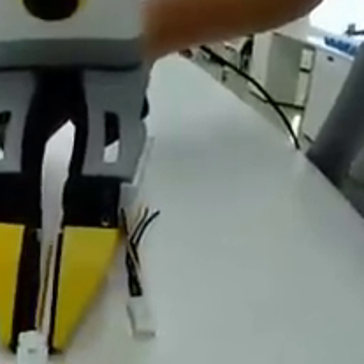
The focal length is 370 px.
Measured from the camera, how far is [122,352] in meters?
0.134

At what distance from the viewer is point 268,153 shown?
0.345 m

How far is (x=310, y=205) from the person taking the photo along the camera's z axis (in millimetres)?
273

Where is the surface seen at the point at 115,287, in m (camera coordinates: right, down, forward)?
(-0.029, 0.048, 0.163)

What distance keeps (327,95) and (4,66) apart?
307.1cm

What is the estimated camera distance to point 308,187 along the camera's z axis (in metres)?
0.300

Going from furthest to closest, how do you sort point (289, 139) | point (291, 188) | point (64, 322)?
point (289, 139)
point (291, 188)
point (64, 322)

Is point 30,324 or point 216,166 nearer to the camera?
point 30,324

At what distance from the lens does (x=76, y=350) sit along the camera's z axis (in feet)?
0.422

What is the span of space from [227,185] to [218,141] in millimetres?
85

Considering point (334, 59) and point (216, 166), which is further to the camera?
point (334, 59)

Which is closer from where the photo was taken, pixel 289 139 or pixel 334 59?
pixel 289 139

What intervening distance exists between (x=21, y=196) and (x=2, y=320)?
51mm

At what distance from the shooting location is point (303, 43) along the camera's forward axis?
3.366 m

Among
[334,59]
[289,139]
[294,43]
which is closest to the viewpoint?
[289,139]

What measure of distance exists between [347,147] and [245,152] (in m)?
0.109

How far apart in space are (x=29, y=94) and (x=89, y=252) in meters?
0.079

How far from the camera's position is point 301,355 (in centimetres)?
15.0

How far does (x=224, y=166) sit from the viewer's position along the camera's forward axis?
302 mm

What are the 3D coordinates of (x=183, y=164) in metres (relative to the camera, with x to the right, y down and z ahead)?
(0.002, -0.013, 0.290)

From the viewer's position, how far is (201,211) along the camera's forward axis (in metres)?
0.235

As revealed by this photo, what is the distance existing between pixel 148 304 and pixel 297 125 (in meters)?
3.446

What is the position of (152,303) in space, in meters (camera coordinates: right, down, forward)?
(-0.011, 0.054, 0.160)
